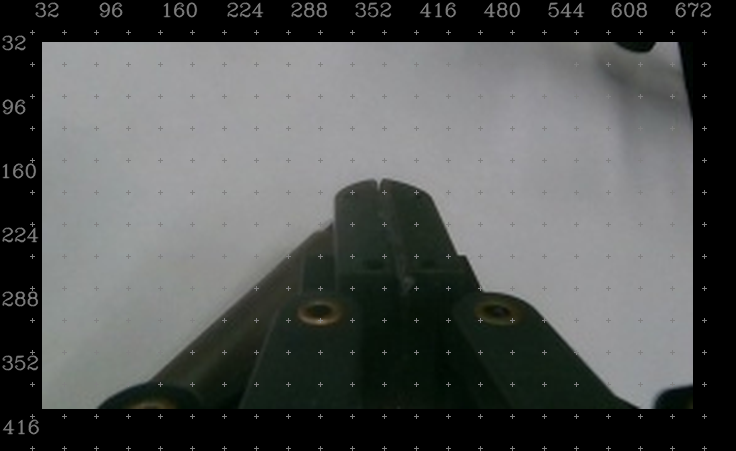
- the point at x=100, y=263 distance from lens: 15 cm
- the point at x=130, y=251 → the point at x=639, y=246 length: 20 cm
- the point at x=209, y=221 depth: 18 cm
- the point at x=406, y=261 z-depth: 8 cm
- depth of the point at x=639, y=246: 23 cm
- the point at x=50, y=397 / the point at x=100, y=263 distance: 4 cm
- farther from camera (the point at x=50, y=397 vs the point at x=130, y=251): the point at x=130, y=251
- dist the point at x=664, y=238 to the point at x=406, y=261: 20 cm
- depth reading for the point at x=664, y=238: 24 cm
